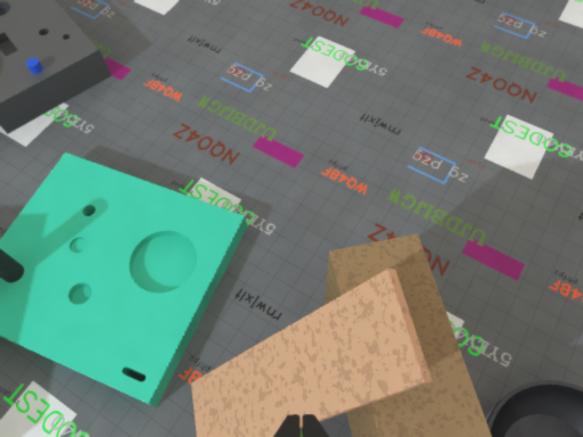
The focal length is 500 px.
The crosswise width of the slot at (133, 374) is 5 millimetres.
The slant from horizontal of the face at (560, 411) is 38°.
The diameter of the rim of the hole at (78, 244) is 13 millimetres.
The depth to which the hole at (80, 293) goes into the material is 7 millimetres.
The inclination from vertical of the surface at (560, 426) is 88°.
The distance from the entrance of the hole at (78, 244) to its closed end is 3 millimetres.
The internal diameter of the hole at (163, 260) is 48 millimetres.
